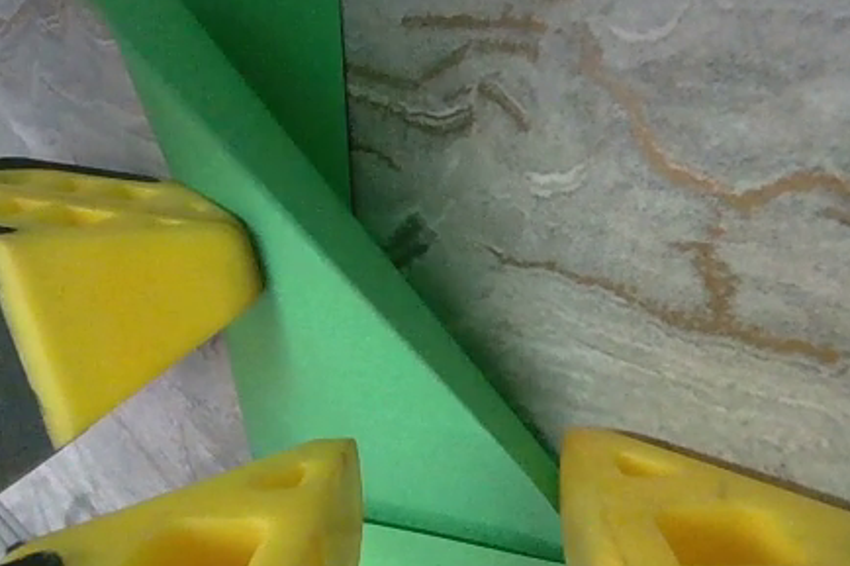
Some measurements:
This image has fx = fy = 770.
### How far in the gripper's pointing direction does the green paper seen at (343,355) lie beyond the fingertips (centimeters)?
Roughly 3.2 centimeters ahead of the tips.

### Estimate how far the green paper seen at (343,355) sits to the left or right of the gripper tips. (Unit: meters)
Approximately 0.019 meters to the left.

